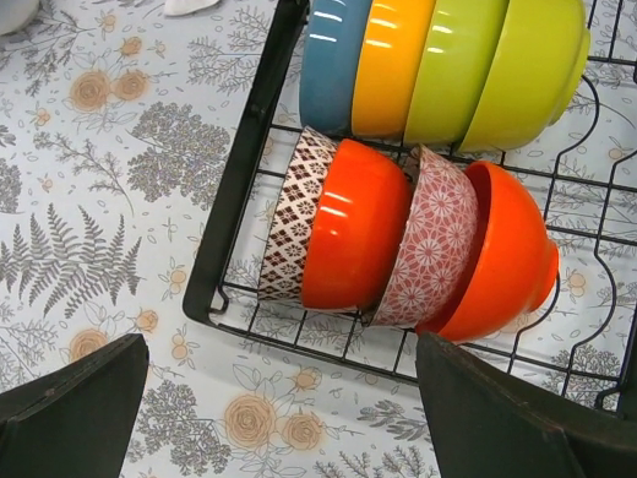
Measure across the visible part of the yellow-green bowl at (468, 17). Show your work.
Real size ≈ 3.6 cm
Edge pixels: (423, 55), (487, 71)
Size in the image = √((487 - 423)² + (71 - 55)²) = 66 px
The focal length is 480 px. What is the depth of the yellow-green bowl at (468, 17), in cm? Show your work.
Distance from the camera = focal length · real size / size in the image = 480 · 3.6 / 66 = 26.2 cm
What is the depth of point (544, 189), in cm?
34.8
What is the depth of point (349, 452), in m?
0.348
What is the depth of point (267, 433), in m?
0.361
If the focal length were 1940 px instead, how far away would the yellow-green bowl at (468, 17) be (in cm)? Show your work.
Distance from the camera = focal length · real size / size in the image = 1940 · 3.6 / 66 = 105.8 cm
